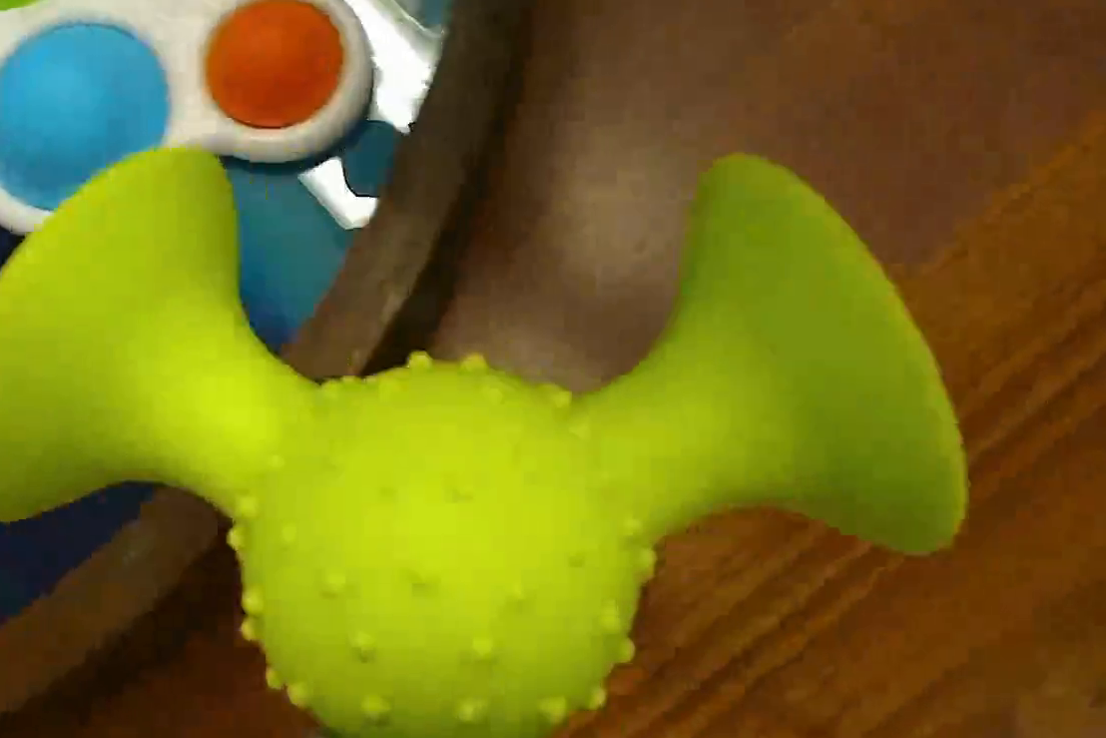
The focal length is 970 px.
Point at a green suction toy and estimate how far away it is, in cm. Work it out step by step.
Location: (445, 531)
Opposite edges: (262, 651), (839, 218)
Size in the image = sqrt((839 - 262)^2 + (651 - 218)^2) = 721 px
True size: about 7.5 cm
Distance = focal length * true size / size in the image = 970 * 7.5 / 721 = 10.1 cm
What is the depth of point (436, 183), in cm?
18.9
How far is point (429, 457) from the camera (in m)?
0.101
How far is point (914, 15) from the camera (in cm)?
23.8
